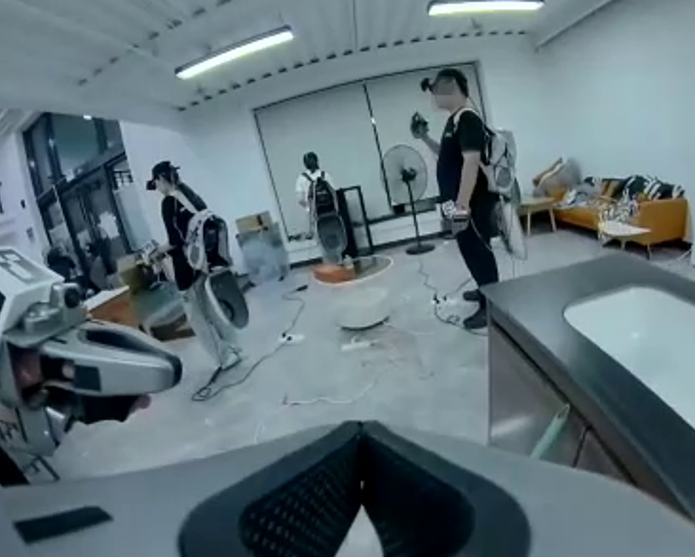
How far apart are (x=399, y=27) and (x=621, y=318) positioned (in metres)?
4.175

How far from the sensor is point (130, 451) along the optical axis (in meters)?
1.380

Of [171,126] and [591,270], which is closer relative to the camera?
[591,270]

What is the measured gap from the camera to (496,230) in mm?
1658

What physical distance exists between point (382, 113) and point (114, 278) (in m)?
5.576

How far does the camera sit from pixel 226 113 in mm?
4018

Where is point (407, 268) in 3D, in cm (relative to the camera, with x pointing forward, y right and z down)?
(337.2, 71.7, -11.6)

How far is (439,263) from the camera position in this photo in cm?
331.2

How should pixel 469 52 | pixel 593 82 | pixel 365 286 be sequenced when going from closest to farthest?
1. pixel 365 286
2. pixel 593 82
3. pixel 469 52

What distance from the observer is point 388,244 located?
4565mm

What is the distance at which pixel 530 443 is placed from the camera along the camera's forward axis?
518 mm

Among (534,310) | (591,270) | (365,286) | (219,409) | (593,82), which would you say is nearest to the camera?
(534,310)

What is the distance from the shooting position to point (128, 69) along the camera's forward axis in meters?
2.114

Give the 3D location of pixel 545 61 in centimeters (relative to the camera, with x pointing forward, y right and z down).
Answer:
(315.1, 296.1, -330.3)

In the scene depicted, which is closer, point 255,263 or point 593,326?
point 593,326

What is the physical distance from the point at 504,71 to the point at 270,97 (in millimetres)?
3624

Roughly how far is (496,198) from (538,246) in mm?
2071

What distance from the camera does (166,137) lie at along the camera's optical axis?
13.601ft

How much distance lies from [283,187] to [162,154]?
2.254 m

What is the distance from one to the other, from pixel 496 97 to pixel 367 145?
2.158m

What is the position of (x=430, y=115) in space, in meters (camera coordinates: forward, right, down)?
(4.016, 1.272, -2.563)

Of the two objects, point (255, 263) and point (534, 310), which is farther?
point (255, 263)

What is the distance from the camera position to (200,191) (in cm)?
443.0
